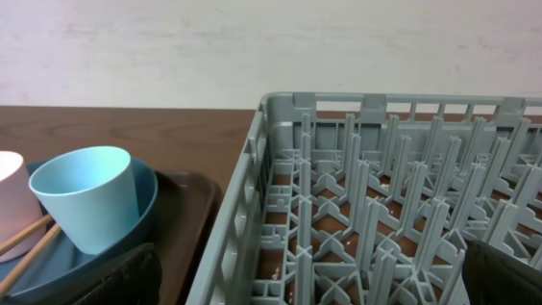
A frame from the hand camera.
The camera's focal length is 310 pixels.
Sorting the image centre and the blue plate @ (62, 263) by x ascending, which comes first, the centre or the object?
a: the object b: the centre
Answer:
a
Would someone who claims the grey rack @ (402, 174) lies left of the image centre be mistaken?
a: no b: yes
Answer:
b
